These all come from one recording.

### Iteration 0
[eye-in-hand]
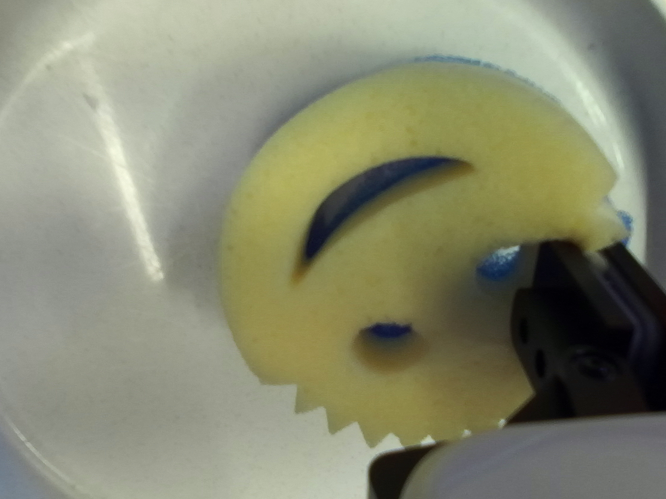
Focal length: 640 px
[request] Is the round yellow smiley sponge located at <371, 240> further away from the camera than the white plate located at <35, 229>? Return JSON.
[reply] {"answer": false}

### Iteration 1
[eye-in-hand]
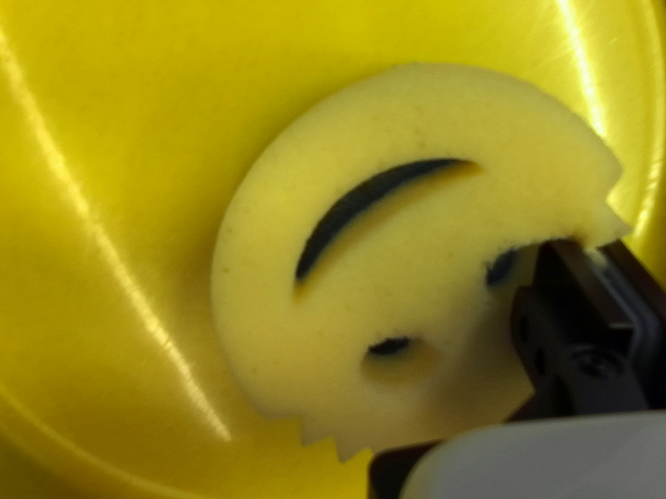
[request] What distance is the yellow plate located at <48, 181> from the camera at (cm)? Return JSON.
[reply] {"answer_cm": 17.5}

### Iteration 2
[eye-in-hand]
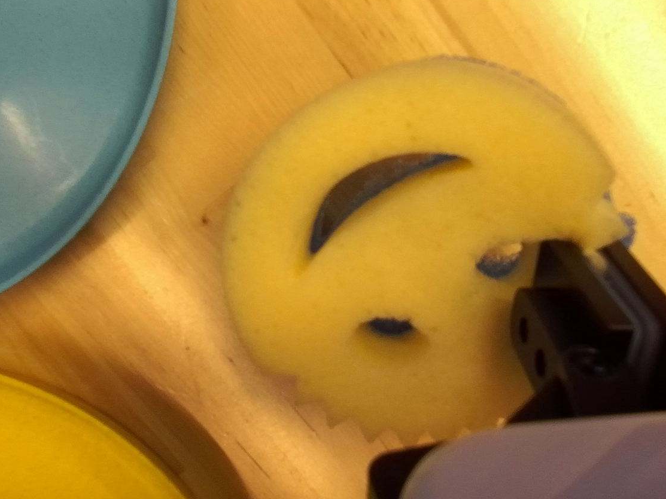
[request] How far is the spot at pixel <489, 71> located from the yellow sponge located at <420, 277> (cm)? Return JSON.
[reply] {"answer_cm": 4.9}
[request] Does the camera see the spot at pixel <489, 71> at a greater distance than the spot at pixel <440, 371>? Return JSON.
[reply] {"answer": false}
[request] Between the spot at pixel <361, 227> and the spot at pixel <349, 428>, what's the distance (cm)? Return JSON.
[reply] {"answer_cm": 11.3}
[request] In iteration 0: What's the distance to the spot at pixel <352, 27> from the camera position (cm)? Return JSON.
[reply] {"answer_cm": 17.8}
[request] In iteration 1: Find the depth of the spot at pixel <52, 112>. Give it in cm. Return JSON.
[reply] {"answer_cm": 17.2}
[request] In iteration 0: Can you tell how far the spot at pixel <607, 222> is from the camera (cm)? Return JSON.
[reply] {"answer_cm": 14.5}
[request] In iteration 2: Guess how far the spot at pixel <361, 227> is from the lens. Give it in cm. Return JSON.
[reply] {"answer_cm": 15.1}
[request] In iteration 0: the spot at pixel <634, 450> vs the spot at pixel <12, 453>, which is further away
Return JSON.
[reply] {"answer": "spot at pixel <12, 453>"}
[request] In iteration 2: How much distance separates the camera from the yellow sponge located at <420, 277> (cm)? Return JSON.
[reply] {"answer_cm": 15.5}
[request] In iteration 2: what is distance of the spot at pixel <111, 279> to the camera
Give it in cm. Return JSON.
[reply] {"answer_cm": 23.4}
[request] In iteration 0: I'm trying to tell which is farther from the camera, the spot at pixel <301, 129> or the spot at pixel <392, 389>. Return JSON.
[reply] {"answer": "spot at pixel <392, 389>"}
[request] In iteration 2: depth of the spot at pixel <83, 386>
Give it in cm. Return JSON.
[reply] {"answer_cm": 24.0}
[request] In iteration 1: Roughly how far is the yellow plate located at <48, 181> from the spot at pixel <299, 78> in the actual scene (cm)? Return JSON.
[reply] {"answer_cm": 7.5}
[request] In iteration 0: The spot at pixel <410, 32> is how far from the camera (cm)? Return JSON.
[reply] {"answer_cm": 18.0}
